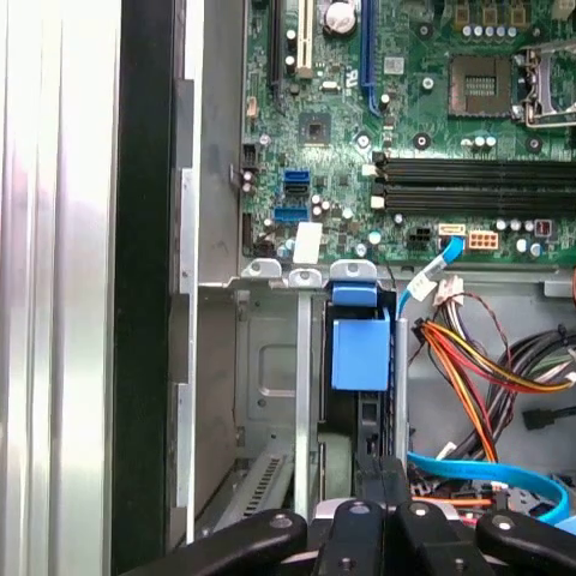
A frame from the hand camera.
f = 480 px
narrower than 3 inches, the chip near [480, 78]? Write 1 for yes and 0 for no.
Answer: 1
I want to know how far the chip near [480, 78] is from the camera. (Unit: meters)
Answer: approximately 0.32 meters
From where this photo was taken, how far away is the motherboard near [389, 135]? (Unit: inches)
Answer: approximately 13 inches
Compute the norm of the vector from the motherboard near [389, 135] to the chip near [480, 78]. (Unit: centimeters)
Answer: approximately 7 centimeters
